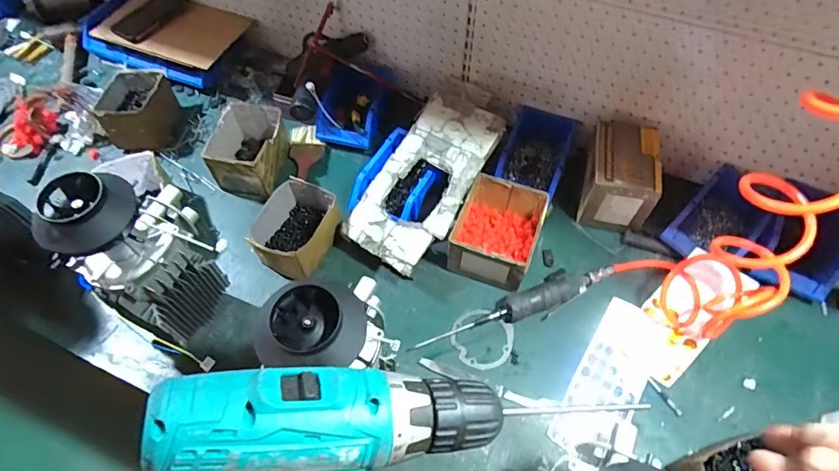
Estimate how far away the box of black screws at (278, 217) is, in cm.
85.0
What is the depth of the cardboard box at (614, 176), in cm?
86.6
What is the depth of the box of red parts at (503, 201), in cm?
83.5
